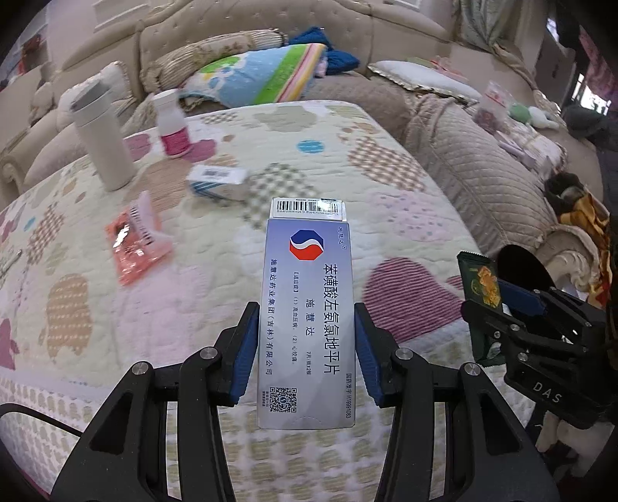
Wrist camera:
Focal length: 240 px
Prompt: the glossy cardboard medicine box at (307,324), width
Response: About 0.044 m

